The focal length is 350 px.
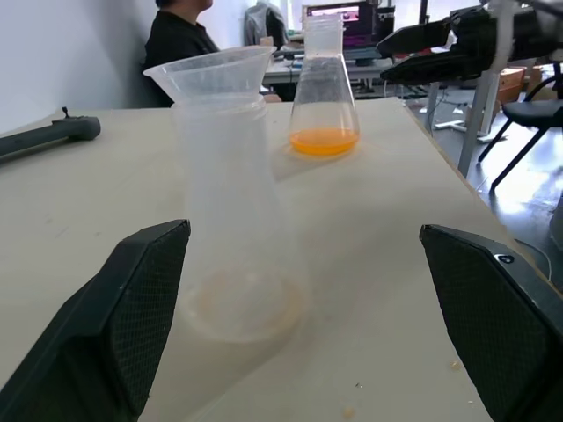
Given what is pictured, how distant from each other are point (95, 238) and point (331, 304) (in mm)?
218

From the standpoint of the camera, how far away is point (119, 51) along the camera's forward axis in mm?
943

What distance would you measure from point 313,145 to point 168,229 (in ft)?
1.20

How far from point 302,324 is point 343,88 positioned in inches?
11.74

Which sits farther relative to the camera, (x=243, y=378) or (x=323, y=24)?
(x=323, y=24)

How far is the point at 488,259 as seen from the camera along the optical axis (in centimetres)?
7.3

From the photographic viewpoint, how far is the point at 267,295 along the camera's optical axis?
8.77 inches

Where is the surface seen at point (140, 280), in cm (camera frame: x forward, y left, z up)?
(6.8, 2.8, -1.3)

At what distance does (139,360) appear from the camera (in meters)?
0.07

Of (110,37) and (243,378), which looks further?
(110,37)

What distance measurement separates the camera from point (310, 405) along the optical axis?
0.16 meters

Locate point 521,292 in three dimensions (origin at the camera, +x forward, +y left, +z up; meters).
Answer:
(0.064, -0.045, -0.015)

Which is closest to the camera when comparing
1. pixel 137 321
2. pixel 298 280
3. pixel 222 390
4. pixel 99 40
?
pixel 137 321

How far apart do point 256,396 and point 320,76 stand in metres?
0.34

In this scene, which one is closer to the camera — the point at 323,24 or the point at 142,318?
the point at 142,318

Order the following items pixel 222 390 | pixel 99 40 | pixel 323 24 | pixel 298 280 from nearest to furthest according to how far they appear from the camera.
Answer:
pixel 222 390 < pixel 298 280 < pixel 323 24 < pixel 99 40

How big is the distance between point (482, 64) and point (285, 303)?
27.7cm

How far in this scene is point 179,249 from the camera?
9.3cm

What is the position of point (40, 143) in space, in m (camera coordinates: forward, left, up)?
(0.539, 0.377, 0.109)

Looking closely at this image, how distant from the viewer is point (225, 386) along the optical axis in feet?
0.55

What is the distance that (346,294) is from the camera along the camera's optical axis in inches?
8.69

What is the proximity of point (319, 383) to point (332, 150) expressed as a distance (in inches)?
12.76

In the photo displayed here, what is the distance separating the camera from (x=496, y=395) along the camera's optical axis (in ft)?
0.23
